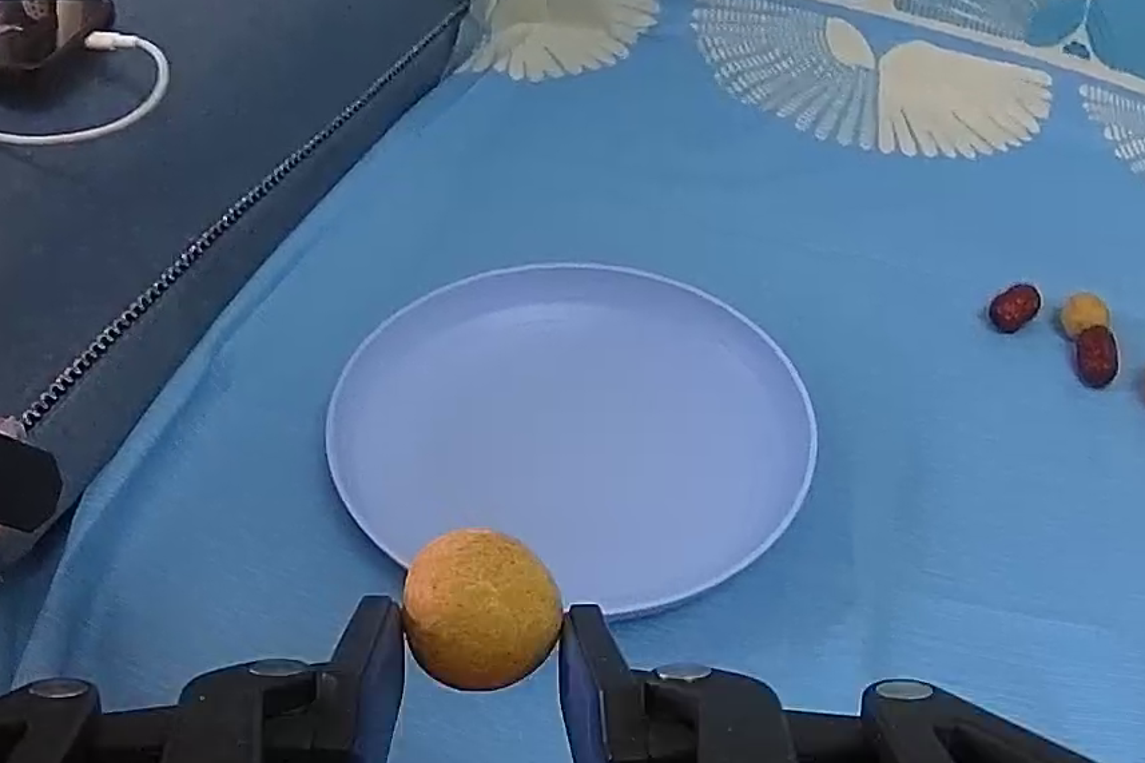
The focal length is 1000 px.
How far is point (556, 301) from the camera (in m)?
0.477
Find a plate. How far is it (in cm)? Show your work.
Pixel: (599, 416)
Edges: (342, 372), (807, 489)
Apparent size = √((807 - 342)² + (489 - 372)²) = 479 px
Physical size ≈ 20.1 cm
Depth = focal length · physical size / apparent size = 1000 · 20.1 / 479 = 42.0 cm
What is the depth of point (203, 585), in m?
0.376
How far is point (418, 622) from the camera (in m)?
0.134
